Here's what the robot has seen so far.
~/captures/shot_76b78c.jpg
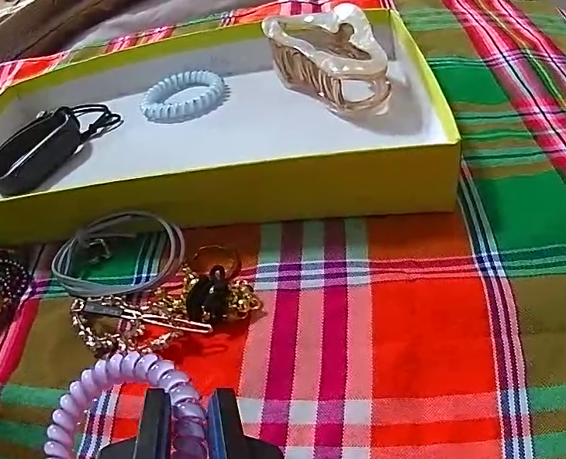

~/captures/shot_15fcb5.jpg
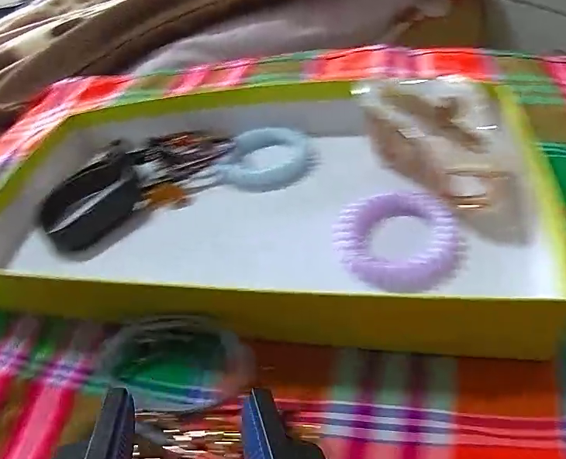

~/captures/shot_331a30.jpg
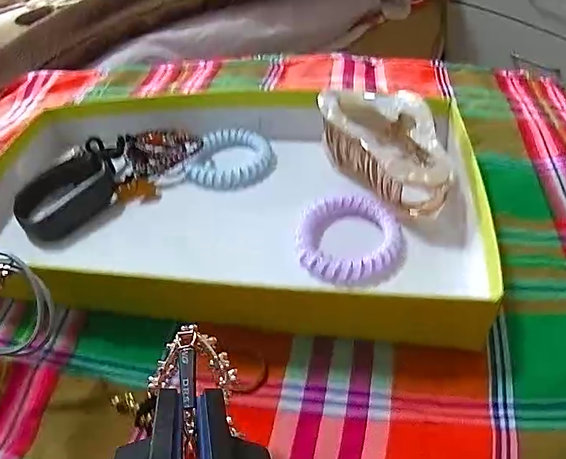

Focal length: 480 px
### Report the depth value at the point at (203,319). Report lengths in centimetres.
19.8 cm

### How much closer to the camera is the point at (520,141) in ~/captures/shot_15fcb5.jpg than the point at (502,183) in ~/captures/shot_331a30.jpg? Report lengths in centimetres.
5.9 cm

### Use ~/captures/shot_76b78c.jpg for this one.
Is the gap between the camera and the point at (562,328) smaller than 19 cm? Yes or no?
yes

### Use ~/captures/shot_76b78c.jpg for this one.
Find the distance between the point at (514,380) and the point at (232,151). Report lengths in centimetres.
16.6 cm

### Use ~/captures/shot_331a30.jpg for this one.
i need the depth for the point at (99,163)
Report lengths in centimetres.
26.8 cm

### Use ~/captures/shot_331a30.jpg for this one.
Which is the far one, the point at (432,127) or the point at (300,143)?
the point at (300,143)

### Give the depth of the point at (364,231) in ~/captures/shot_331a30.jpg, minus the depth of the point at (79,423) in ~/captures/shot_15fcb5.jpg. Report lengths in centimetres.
7.7 cm

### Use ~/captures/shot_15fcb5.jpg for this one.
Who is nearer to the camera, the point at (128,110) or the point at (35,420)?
the point at (35,420)

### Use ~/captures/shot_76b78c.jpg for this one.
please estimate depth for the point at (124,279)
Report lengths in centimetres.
19.1 cm

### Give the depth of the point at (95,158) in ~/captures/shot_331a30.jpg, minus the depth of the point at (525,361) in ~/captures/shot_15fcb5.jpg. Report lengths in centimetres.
11.7 cm

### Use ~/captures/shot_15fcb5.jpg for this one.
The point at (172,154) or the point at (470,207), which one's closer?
the point at (470,207)

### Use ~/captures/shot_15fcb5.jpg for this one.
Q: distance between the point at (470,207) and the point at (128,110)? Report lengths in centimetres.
21.7 cm

